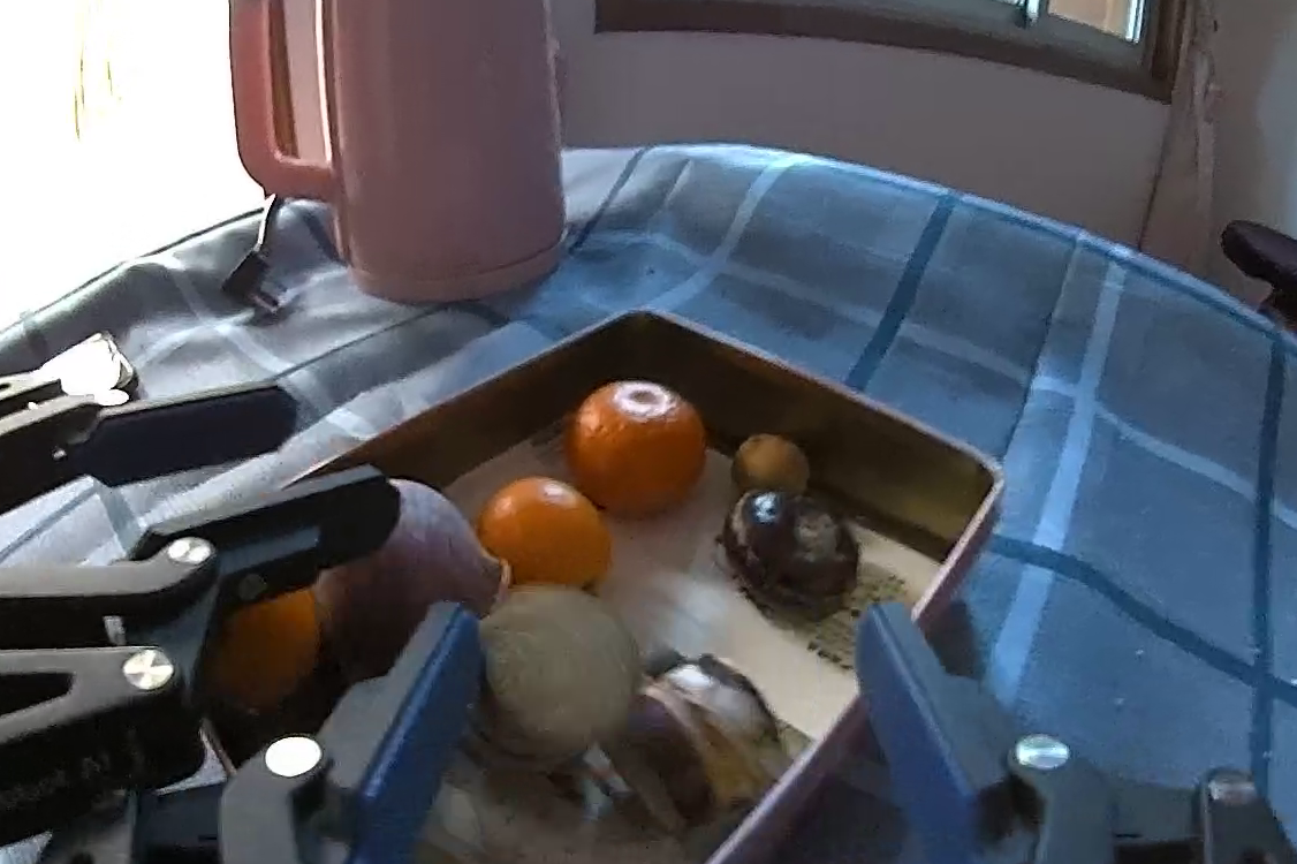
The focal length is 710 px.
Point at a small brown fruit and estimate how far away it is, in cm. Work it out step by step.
Location: (771, 463)
Endpoints: (734, 463), (808, 463)
Span in the image = 808 - 734 = 74 px
Real span ≈ 2.5 cm
Distance from the camera = focal length * real span / span in the image = 710 * 2.5 / 74 = 24.0 cm
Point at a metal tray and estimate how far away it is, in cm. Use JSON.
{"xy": [966, 538], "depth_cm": 16.7}
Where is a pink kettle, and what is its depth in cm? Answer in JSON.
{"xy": [442, 95], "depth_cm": 32.1}
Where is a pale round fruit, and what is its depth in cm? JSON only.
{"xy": [558, 671], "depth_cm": 12.7}
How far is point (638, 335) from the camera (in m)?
0.261
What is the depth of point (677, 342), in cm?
25.5
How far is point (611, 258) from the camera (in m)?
0.403
